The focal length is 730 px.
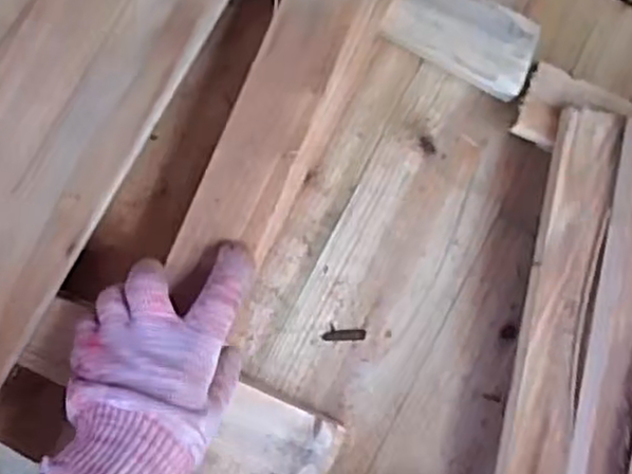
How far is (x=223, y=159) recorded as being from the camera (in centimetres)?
47.8

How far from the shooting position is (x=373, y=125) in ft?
1.820

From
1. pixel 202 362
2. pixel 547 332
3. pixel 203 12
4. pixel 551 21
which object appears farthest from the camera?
pixel 551 21

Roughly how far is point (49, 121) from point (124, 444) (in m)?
0.209

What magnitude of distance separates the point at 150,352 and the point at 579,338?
0.958 ft

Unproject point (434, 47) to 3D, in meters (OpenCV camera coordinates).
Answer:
(0.083, -0.136, 0.536)

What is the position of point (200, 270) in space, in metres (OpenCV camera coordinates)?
(-0.076, 0.022, 0.471)

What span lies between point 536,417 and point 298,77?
11.06 inches

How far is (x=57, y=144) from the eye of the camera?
1.505ft

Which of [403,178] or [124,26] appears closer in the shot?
[124,26]

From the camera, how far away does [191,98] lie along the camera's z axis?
0.528 metres

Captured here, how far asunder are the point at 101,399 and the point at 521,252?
32.4 cm

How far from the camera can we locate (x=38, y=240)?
0.457 m

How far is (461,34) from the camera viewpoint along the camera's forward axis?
0.534 metres

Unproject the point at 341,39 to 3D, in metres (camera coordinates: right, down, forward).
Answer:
(0.016, -0.133, 0.493)

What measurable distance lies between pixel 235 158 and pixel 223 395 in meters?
0.153

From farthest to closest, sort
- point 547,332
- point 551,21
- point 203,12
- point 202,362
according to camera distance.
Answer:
1. point 551,21
2. point 547,332
3. point 203,12
4. point 202,362

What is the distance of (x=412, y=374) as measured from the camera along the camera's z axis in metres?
0.559

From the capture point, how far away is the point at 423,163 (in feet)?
1.849

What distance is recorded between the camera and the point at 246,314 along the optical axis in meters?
0.538

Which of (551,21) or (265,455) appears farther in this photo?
(551,21)

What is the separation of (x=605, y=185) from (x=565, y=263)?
0.060 metres

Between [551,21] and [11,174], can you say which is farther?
[551,21]
